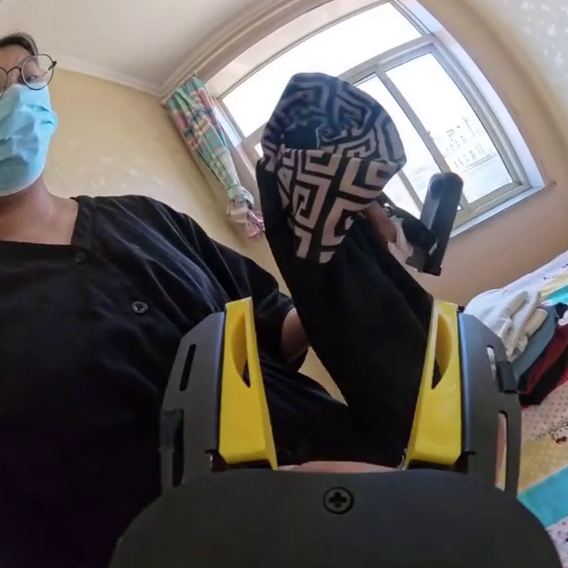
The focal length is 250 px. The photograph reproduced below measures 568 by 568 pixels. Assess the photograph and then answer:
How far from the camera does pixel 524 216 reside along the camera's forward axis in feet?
3.111

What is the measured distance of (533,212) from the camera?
91.8cm

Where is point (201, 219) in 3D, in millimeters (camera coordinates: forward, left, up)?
(1466, 493, 377)

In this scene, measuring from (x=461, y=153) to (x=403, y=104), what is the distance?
46.7 cm

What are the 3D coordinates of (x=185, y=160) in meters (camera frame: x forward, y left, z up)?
(1.549, 0.669, 0.807)

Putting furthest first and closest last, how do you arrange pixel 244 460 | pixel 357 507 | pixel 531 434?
pixel 531 434 → pixel 244 460 → pixel 357 507

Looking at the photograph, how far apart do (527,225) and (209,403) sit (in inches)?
64.24

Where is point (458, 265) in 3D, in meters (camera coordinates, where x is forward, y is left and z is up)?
(1.159, -0.931, 0.114)

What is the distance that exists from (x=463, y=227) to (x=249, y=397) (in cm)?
149.2

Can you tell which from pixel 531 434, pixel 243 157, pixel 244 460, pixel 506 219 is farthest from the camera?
pixel 243 157

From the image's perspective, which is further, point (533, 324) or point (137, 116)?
point (137, 116)

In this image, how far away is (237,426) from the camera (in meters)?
0.066

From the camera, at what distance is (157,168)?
132.6 centimetres

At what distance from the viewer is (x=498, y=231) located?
3.381 feet

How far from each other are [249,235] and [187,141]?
2.714ft

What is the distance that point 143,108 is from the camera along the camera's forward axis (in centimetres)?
136.9

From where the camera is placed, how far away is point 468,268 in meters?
1.139

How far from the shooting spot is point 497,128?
1.023 metres

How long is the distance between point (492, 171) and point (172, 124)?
216.0 centimetres

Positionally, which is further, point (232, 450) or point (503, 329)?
point (503, 329)

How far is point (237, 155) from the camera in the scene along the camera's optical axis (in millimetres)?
1547

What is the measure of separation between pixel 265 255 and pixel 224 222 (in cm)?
34.4

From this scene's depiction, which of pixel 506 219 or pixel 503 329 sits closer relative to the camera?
pixel 503 329
